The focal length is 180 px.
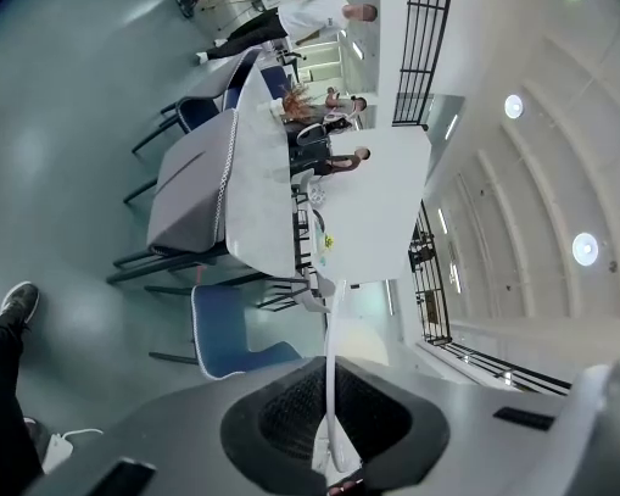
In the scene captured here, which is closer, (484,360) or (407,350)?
(484,360)

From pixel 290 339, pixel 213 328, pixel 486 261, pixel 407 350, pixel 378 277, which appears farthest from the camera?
pixel 486 261

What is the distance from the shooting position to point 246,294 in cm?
195.7

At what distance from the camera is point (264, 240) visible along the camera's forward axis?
0.726m

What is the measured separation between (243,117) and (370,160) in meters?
4.103

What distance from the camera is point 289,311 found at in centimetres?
292.9

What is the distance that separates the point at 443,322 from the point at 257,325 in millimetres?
5193

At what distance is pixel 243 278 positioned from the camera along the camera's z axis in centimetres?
108.9

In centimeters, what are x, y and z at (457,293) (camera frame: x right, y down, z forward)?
(582.0, 169.9, 583.4)

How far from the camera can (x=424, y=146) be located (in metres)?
3.935

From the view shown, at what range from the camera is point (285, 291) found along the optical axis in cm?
257.2

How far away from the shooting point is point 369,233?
364.5 cm

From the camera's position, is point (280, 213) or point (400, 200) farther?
point (400, 200)

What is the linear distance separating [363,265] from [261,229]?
312.6cm

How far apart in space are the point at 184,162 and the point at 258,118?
0.515m

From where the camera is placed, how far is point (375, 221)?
12.060 feet

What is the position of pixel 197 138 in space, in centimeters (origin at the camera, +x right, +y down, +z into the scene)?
(-33.4, -32.9, 47.2)

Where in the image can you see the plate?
[330,352]
